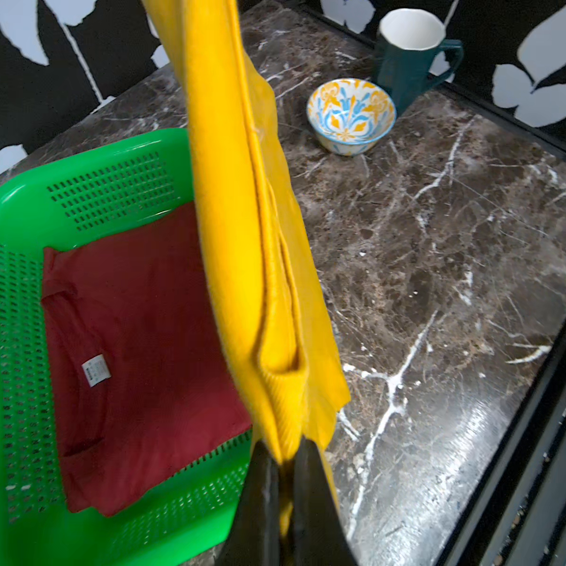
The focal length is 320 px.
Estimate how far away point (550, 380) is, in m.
0.354
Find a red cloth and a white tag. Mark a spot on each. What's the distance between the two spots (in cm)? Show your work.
Red cloth: at (126, 301), depth ≈ 37.4 cm
White tag: at (95, 368), depth ≈ 33.7 cm
Gap in the image plane ≈ 6.5 cm
Depth gap = 37.4 - 33.7 = 3.7 cm
Total distance = sqrt(gap in the image plane^2 + depth gap^2) = sqrt(6.5^2 + 3.7^2) = 7.5 cm
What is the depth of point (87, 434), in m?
0.308
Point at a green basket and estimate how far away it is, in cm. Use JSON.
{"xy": [104, 191], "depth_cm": 38.0}
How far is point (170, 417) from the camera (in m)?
0.324
